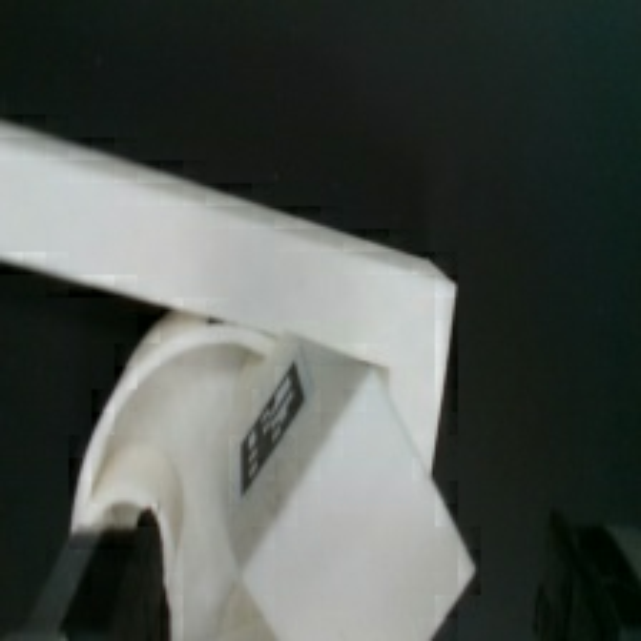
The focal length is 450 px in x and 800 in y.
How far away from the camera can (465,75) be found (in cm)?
17.7

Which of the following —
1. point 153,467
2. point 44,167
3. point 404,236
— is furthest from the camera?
point 404,236

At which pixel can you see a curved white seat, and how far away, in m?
[167, 430], 0.173 m

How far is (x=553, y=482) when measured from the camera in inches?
8.16

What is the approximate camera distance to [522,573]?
212 millimetres

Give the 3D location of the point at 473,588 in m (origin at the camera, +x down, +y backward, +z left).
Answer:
(0.071, -0.210, -0.069)

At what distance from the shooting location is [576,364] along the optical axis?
200 mm

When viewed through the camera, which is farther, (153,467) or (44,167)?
(153,467)

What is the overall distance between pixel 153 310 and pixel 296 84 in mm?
73

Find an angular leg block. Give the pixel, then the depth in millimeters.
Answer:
[373, 545], 93 millimeters

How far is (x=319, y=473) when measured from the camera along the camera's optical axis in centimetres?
9.0

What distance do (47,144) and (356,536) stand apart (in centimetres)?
11.8

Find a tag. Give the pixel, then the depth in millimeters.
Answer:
[273, 424], 118 millimeters

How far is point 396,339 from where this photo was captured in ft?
0.520

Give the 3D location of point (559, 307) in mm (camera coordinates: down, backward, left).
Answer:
(-2, -196, -101)

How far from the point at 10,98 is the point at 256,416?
111 millimetres

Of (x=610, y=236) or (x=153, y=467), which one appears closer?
(x=153, y=467)

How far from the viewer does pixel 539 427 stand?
0.203m

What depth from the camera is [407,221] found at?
18.3cm

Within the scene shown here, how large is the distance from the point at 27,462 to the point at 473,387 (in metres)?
0.182
